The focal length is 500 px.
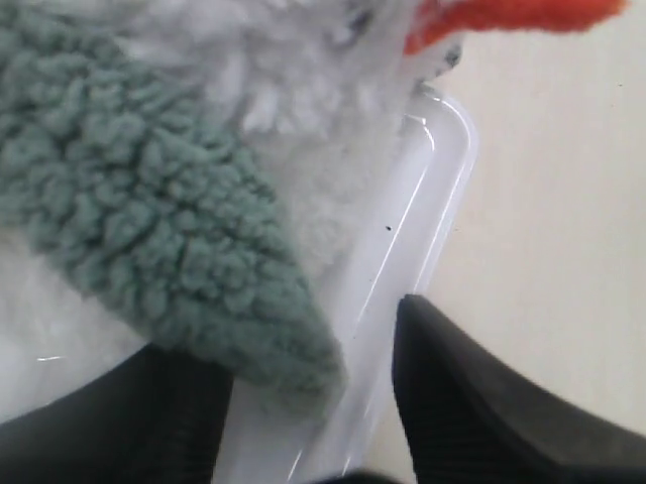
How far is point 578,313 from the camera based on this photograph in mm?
229

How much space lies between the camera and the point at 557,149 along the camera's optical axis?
0.892ft

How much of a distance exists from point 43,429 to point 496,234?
8.54 inches

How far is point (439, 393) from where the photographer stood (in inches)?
3.47

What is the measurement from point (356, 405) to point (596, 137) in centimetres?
20.3

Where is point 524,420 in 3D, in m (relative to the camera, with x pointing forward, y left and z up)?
(0.067, -0.027, -0.027)

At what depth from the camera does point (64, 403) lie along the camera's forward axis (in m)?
0.067

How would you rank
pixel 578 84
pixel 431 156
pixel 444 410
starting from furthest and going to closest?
pixel 578 84 → pixel 431 156 → pixel 444 410

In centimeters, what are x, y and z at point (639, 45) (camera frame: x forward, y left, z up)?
(32.5, -20.6, 11.3)

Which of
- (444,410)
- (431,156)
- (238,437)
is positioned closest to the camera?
(444,410)

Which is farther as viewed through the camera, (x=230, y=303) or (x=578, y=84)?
(x=578, y=84)

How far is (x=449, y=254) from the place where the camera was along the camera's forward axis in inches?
9.11

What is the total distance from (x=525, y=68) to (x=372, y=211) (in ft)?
0.472

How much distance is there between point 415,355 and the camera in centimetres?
10.2

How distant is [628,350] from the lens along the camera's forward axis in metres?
0.225

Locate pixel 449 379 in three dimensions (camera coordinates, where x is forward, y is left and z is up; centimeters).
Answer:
(8.2, -2.1, -2.6)

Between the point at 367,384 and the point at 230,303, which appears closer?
the point at 230,303

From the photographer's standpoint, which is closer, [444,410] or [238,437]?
[444,410]

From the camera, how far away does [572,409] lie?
72 millimetres

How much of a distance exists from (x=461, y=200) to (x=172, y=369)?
0.193 meters

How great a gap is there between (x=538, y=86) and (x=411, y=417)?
24.7 centimetres

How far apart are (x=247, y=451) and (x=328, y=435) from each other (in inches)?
1.19

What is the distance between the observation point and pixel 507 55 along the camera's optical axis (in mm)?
300
